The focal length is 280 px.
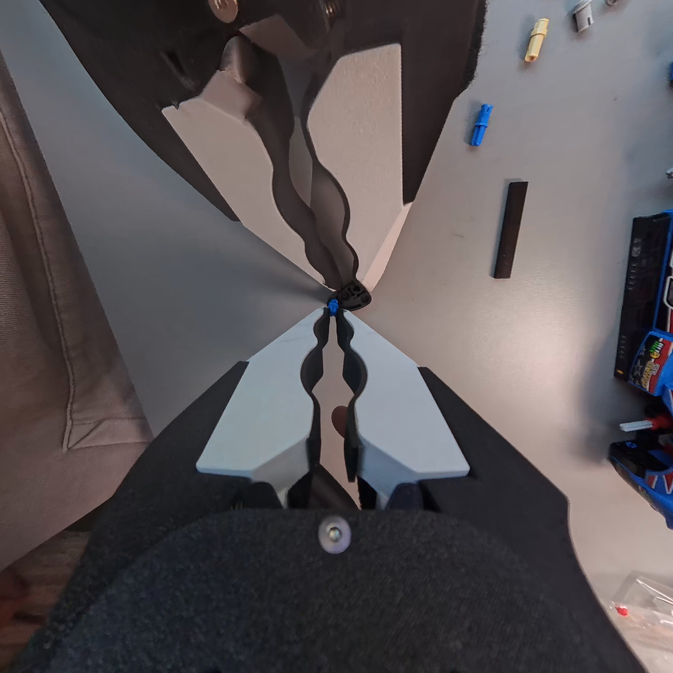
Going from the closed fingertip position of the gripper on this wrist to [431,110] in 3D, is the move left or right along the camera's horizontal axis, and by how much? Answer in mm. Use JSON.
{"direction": "right", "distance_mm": 23}

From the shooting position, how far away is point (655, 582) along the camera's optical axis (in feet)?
0.804

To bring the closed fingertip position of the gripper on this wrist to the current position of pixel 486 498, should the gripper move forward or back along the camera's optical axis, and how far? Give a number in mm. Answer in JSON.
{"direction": "back", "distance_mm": 94}

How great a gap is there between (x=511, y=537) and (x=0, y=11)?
259 mm

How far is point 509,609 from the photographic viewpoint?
0.136ft

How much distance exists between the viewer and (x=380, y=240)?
10.8 centimetres

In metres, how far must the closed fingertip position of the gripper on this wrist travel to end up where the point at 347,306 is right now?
0.011

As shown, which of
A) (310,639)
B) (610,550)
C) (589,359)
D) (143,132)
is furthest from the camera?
(610,550)

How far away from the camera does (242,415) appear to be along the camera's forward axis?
0.250ft

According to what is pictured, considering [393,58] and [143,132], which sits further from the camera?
[143,132]

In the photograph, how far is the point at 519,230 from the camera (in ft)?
0.495

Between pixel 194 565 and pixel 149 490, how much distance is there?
22 mm

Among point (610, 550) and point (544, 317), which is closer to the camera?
point (544, 317)

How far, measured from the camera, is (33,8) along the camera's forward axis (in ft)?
0.396

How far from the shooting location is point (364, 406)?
0.261ft

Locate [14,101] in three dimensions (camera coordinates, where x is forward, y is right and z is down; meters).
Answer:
(0.139, -0.158, -0.116)

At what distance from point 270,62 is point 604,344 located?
0.735 ft

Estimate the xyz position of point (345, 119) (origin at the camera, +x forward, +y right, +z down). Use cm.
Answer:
(7.3, 0.2, -5.6)

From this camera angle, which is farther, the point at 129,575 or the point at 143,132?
the point at 143,132

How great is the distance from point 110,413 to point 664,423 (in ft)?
1.174

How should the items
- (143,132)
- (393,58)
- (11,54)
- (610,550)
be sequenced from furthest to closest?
(610,550)
(11,54)
(143,132)
(393,58)

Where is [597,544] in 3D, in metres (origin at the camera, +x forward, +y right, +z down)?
(0.238, 0.220, 0.175)

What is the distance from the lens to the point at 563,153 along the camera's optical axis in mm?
138

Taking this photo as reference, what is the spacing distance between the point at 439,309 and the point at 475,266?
0.030 meters

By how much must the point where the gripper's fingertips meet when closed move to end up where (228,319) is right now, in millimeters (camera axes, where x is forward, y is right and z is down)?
(19, -65, 4)

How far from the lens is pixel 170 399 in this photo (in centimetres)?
19.2

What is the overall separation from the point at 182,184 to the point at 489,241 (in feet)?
0.541
